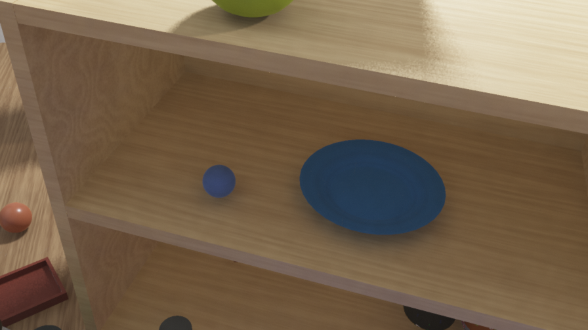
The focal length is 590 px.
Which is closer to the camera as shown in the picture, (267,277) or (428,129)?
(428,129)

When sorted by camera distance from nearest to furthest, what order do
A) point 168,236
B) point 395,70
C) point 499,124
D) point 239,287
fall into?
point 395,70 < point 168,236 < point 499,124 < point 239,287

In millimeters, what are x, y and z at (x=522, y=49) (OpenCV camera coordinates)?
(165, -83, 428)

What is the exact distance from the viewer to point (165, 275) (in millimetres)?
775

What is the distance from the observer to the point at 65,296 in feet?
2.466

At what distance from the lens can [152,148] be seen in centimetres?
64.9

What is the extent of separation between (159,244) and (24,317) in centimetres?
18.8

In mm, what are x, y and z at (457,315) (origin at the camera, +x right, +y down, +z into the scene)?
(140, 129, 508)

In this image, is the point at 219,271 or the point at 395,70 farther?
the point at 219,271

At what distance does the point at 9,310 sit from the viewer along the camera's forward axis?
737mm

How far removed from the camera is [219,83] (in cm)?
76.3

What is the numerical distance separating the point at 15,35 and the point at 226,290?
419 millimetres

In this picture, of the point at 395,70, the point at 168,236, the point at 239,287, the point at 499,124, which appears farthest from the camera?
the point at 239,287

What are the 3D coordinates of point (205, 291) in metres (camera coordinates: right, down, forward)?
(-0.114, 0.162, 0.758)

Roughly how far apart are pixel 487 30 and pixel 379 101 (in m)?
0.279

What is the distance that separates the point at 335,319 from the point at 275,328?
75 mm

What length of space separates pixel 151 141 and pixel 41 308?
26.9 cm

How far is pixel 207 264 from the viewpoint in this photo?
794mm

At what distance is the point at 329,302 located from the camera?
75.5 centimetres

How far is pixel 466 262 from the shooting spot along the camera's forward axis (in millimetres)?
542

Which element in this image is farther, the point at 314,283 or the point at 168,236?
the point at 314,283

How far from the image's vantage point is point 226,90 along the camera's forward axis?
75.0 cm

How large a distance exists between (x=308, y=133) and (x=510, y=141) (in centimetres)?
23.7
